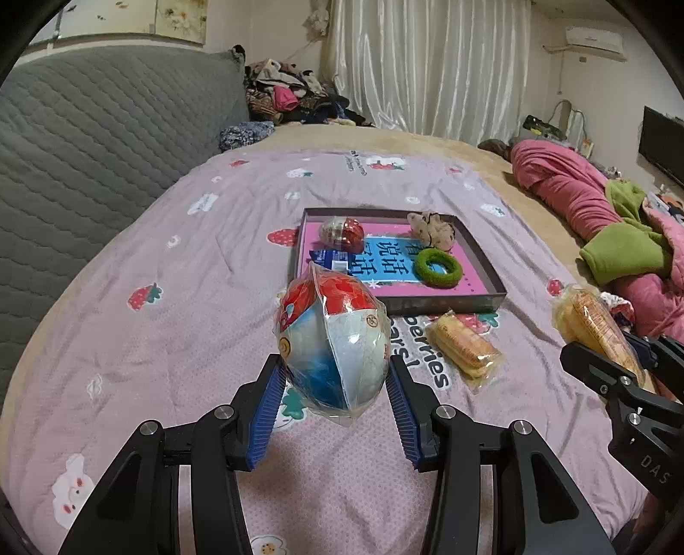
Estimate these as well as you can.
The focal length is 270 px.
So which is further, the bed at [178, 264] or the wrapped toy egg at [333, 338]?
A: the wrapped toy egg
B: the bed
B
Could you estimate how far the spot at pixel [485, 247] is from the camera?
A: 0.470 m
B: 1.707 m
C: 3.256 m
D: 0.895 m
A
quick q: the spot at pixel [404, 489] under 0.09 m from the cam?
A: Yes
B: No
B
From where the camera sits, does the spot at pixel [549, 297] lie nearer than the spot at pixel [295, 133]?
A: Yes
B: No
A
From the camera's point of view, which is nearer: the spot at pixel [483, 231] or the spot at pixel [317, 520]?
A: the spot at pixel [317, 520]
B: the spot at pixel [483, 231]
A
